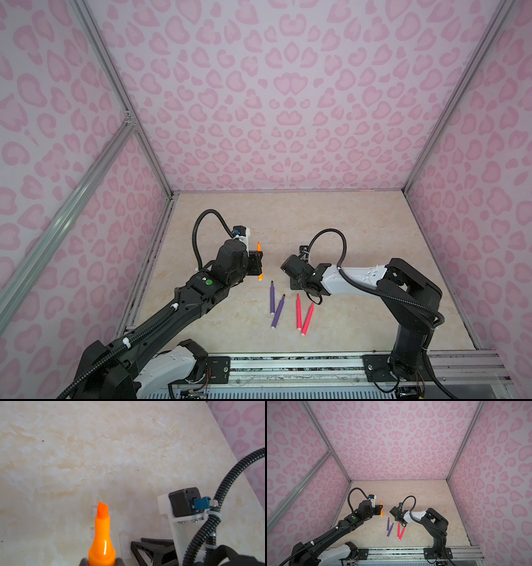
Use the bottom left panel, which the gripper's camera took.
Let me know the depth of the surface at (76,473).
11.5 in

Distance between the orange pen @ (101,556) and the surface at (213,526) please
6.0 in

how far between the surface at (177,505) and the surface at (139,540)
5.2 in

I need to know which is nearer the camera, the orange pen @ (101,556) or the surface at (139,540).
the orange pen @ (101,556)

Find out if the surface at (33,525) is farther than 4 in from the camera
yes

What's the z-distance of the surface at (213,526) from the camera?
7.7 in

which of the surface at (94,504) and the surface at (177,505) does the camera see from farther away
the surface at (94,504)

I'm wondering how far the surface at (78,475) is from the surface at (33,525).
4.5 in

